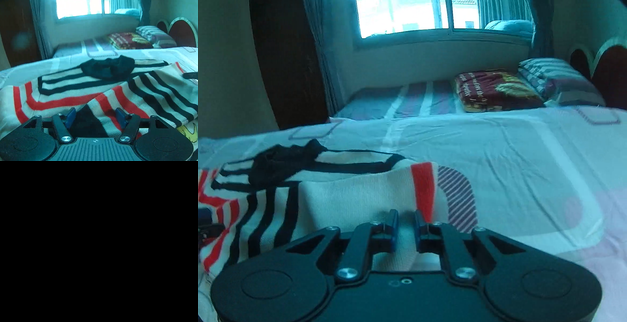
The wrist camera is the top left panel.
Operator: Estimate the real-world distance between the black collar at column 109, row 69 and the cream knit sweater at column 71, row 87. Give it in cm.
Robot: About 10cm.
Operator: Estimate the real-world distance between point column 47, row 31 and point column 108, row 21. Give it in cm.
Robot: About 103cm.
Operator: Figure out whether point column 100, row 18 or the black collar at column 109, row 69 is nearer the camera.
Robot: The black collar at column 109, row 69.
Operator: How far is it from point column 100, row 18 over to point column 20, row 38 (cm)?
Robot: About 144cm.
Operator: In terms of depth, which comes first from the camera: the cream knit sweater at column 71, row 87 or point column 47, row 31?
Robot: The cream knit sweater at column 71, row 87.
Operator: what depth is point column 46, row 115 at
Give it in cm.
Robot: About 14cm.
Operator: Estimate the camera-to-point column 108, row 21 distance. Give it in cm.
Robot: About 154cm.
